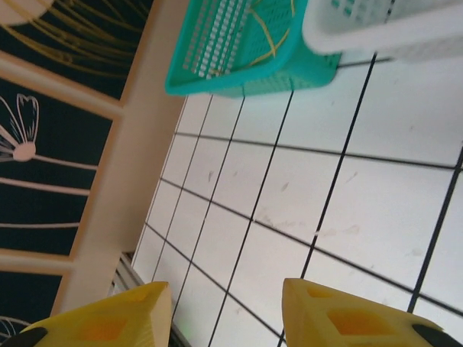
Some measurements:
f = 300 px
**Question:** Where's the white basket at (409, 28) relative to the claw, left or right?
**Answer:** right

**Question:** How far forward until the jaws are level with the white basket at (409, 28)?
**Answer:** roughly 13.0 cm

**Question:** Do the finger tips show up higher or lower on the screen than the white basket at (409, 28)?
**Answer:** lower

